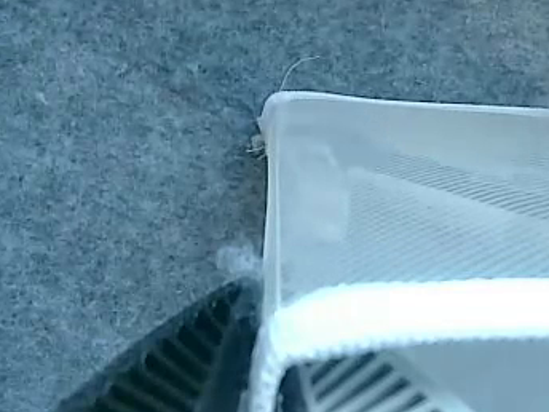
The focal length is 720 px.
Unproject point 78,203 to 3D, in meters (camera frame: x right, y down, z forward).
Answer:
(-0.077, -0.001, 0.284)

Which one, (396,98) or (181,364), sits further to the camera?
(396,98)

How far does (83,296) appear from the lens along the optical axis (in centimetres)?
28.1

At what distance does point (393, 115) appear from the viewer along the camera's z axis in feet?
0.936

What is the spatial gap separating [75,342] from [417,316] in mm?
195

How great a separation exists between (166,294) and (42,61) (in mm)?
106

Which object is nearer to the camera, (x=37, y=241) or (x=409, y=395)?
(x=409, y=395)

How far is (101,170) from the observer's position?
28.6 centimetres

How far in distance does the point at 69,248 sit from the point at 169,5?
106mm

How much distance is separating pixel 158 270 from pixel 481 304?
0.604 feet

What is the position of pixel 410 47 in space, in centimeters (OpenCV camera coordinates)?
(5.6, -6.5, 29.4)

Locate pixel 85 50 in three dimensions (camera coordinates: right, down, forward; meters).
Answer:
(-0.076, -0.063, 0.291)

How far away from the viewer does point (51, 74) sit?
0.950 ft

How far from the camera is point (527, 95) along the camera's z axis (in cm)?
29.4

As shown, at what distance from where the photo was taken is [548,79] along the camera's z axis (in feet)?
0.967

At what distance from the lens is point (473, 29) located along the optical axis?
296 millimetres

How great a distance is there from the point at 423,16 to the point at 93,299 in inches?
6.89

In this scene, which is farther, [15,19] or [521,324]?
[15,19]

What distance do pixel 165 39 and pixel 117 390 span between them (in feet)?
0.693

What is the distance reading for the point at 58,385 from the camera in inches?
10.91

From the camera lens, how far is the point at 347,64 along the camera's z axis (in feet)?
0.961
